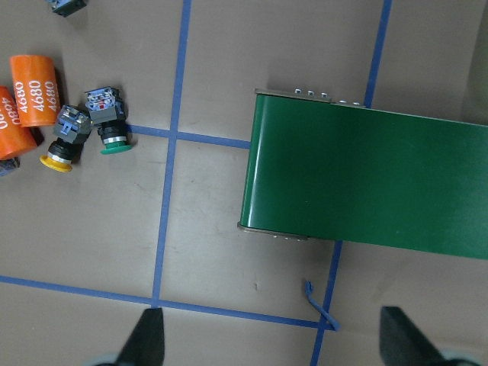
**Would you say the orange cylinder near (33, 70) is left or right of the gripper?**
The answer is left.

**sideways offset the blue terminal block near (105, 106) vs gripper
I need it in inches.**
Estimate: 7in left.

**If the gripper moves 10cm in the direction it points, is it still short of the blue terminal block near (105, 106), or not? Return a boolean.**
true

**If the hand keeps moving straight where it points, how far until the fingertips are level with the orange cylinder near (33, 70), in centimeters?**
Looks like 26cm.

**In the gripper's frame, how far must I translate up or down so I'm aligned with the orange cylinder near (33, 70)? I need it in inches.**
Shift 6in up.

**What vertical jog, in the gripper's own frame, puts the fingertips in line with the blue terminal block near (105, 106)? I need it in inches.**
Shift 5in up.

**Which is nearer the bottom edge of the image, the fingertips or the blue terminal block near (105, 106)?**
The fingertips are closer to the bottom edge than the blue terminal block near (105, 106).

